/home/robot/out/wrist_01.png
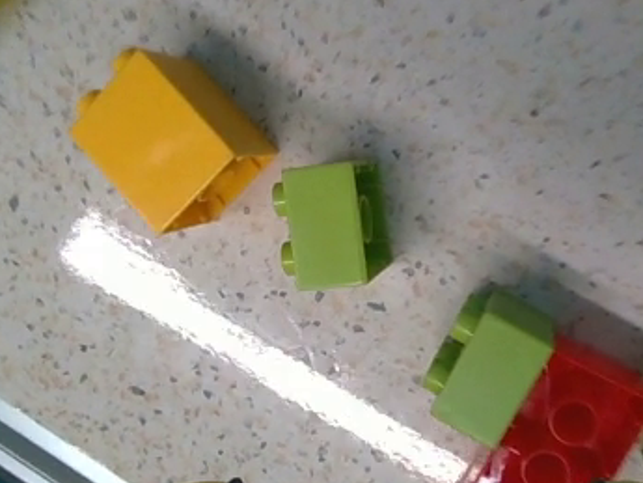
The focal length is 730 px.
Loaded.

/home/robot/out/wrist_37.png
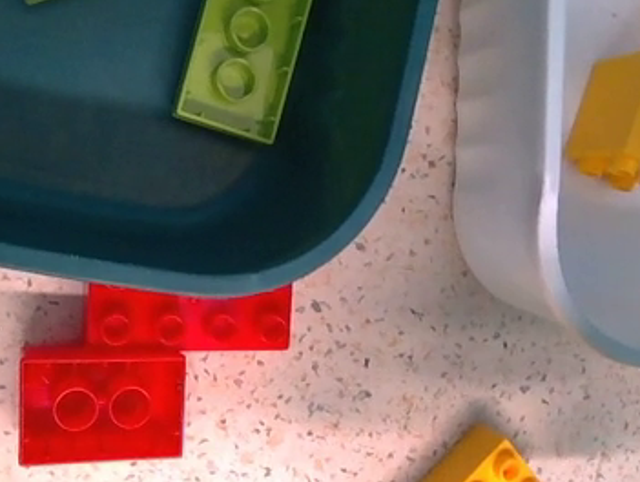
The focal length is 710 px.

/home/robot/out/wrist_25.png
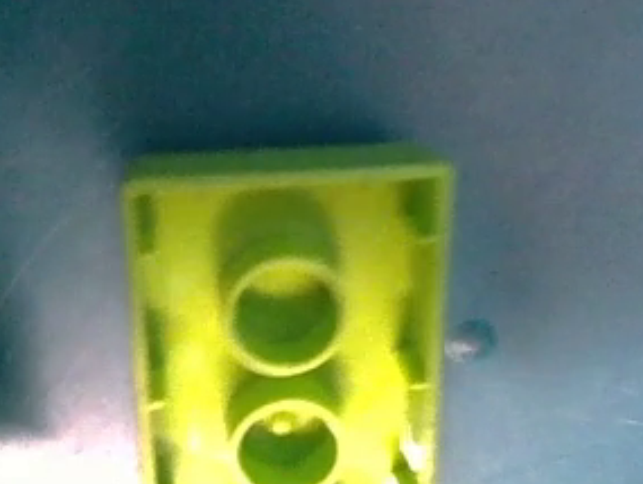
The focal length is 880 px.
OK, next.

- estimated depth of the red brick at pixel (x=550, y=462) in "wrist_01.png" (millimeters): 186
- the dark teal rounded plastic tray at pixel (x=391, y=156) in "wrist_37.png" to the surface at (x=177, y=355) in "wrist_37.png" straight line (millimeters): 86
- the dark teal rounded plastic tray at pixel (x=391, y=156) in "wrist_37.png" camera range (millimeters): 182
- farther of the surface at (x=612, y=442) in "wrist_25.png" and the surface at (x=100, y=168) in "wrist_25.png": surface at (x=612, y=442) in "wrist_25.png"
